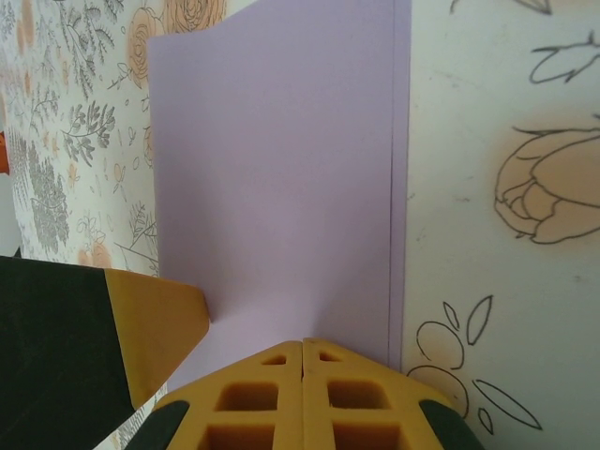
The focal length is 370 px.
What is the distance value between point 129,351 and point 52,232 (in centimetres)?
28.9

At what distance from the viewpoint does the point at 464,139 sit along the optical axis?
0.06 meters

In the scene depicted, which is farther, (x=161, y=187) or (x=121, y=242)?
(x=121, y=242)

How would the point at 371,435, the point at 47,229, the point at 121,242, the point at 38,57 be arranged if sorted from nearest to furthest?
1. the point at 371,435
2. the point at 121,242
3. the point at 38,57
4. the point at 47,229

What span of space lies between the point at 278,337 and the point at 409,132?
6.6cm

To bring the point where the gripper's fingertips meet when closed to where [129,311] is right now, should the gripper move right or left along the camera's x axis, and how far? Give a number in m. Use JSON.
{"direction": "left", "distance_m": 0.044}

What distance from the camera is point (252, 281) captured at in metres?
0.11

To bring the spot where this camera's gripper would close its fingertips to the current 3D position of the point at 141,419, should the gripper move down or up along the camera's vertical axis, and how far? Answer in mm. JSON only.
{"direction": "down", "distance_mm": 77}

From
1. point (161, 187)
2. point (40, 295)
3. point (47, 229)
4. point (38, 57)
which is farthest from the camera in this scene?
point (47, 229)

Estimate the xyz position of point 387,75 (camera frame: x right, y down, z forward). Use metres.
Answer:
(0.017, -0.029, 0.071)

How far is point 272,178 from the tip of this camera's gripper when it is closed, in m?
0.05

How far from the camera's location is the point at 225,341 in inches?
4.92

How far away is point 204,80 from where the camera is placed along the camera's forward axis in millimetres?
116

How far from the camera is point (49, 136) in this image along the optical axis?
0.29m

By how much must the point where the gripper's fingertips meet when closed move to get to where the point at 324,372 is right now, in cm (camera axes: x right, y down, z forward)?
(0.4, -0.5, -2.0)

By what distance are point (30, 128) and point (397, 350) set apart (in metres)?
0.39

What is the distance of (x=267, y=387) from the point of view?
0.07 meters

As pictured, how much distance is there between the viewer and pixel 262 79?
9.7 cm

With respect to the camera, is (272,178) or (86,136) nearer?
(272,178)

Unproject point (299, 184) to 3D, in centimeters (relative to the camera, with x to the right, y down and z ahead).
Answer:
(0.0, -1.0, 9.2)

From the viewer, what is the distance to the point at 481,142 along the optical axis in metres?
0.06

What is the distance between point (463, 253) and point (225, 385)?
0.165 feet

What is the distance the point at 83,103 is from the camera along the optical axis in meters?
0.21

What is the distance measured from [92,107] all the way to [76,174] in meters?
0.06

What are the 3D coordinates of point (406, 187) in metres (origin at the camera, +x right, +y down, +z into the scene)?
(0.020, -0.007, 0.071)

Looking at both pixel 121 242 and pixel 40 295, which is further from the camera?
pixel 121 242

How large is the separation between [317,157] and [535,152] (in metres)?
0.04
